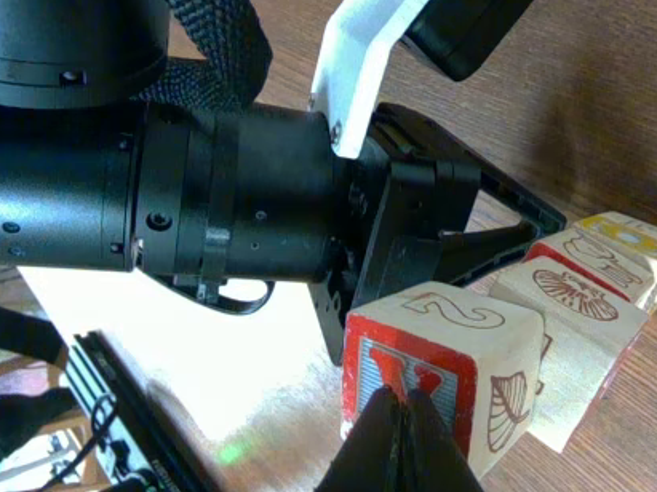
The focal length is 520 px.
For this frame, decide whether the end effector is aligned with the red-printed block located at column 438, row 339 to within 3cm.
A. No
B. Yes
B
